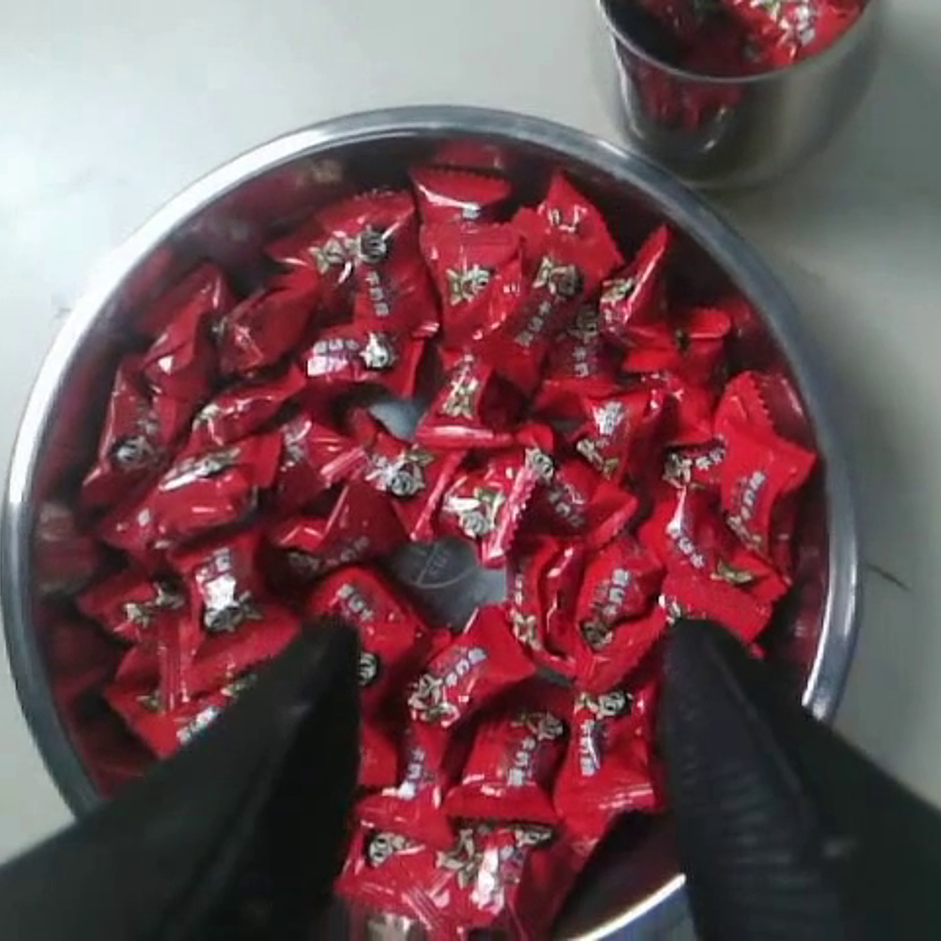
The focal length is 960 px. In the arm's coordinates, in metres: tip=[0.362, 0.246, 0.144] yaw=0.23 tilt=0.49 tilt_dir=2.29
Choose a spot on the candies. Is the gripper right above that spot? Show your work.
Candies: pixel (463, 489)
Going straight down, the gripper lands at: (633, 586)
Error right in the picture ~ -0.047 m
Error up in the picture ~ 0.025 m
Picture right, in the arm's axes = (cos(yaw), sin(yaw)) = (cos(0.23), sin(0.23)) = (0.974, 0.228)
Picture up, in the arm's axes = (-sin(yaw), cos(yaw)) = (-0.228, 0.974)
Move = error right * picture right + error up * picture up = -0.047 * (0.974, 0.228) + 0.025 * (-0.228, 0.974) = (-0.051, 0.014) m
Goal = tip + move = (0.362, 0.246) + (-0.051, 0.014) = (0.311, 0.260) m
Distance to move = sqrt((-0.051)**2 + 0.014**2) = 0.053 m
Lined up (within 0.02 m)? 0.053 >= 0.02, so no
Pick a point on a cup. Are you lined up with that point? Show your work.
Cup: pixel (755, 99)
Going straight down, the gripper lands at: (633, 586)
Error right in the picture ~ 0.030 m
Error up in the picture ~ 0.112 m
Picture right, in the arm's axes = (cos(yaw), sin(yaw)) = (cos(0.23), sin(0.23)) = (0.974, 0.228)
Picture up, in the arm's axes = (-sin(yaw), cos(yaw)) = (-0.228, 0.974)
Move = error right * picture right + error up * picture up = 0.030 * (0.974, 0.228) + 0.112 * (-0.228, 0.974) = (0.004, 0.116) m
Goal = tip + move = (0.362, 0.246) + (0.004, 0.116) = (0.366, 0.362) m
Distance to move = sqrt(0.004**2 + 0.116**2) = 0.116 m
Lined up (within 0.02 m)? 0.116 >= 0.02, so no
